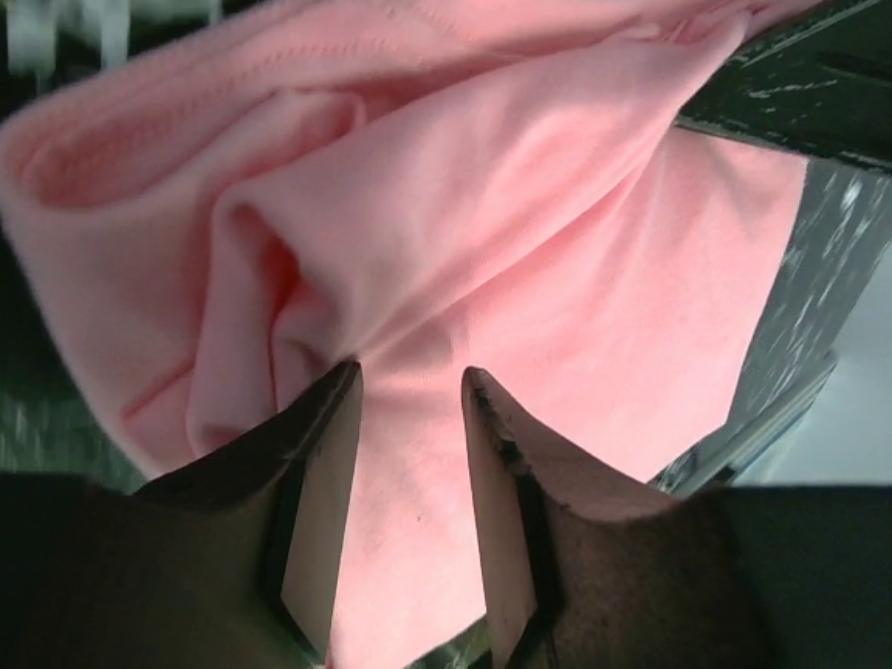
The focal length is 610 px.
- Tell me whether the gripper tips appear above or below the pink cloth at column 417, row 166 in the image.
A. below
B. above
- A. below
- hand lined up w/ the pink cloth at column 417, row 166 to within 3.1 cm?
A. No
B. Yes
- A. No
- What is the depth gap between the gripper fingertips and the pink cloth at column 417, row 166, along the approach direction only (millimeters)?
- 14 mm
